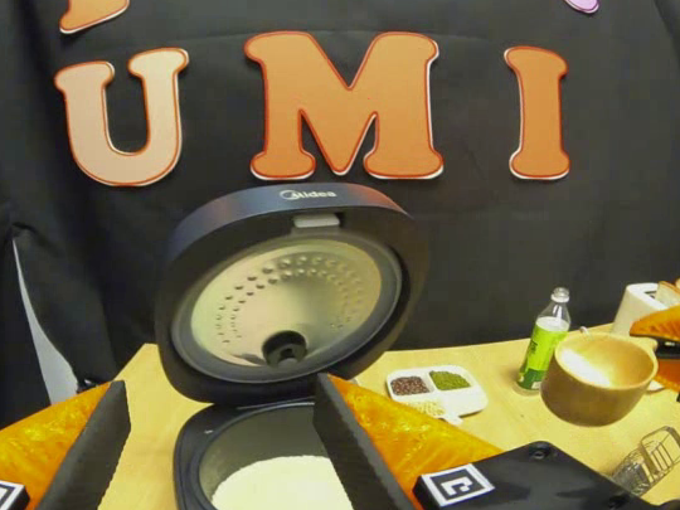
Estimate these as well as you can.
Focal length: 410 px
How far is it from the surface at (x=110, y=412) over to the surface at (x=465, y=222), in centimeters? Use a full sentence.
In the real scene, the surface at (x=110, y=412) and the surface at (x=465, y=222) are separated by 76.6cm, point to point.

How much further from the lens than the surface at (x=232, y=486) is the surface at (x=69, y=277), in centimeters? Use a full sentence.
The depth gap between the surface at (x=232, y=486) and the farther surface at (x=69, y=277) is 50.1cm.

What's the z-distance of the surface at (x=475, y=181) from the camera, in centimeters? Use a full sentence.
Looking through the camera, the surface at (x=475, y=181) is about 76.5cm away.

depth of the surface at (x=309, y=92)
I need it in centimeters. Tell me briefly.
From the lens, the surface at (x=309, y=92) is about 68.4cm away.

